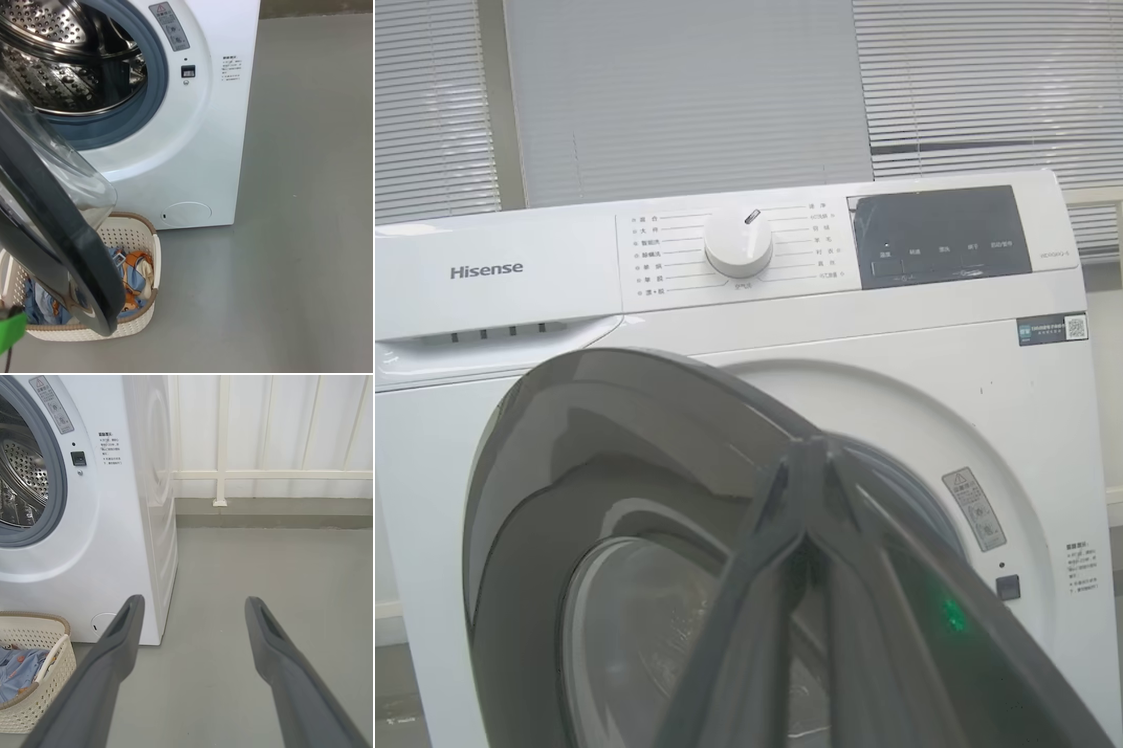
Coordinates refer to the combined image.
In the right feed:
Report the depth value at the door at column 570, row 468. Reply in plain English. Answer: Looks like 24 cm.
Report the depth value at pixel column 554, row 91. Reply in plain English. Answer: Looks like 113 cm.
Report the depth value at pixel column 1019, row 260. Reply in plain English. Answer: Looks like 41 cm.
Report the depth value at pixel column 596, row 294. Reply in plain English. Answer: Looks like 41 cm.
